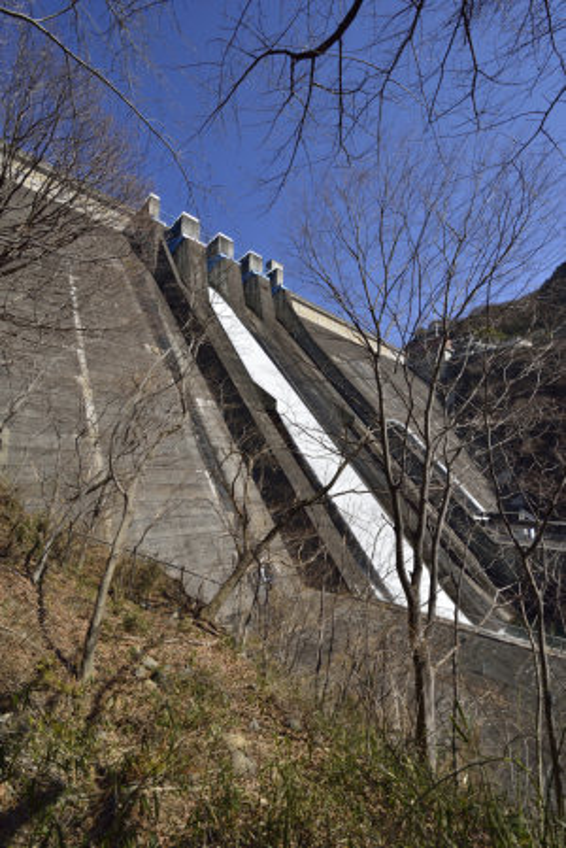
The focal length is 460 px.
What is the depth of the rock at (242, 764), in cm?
271.9
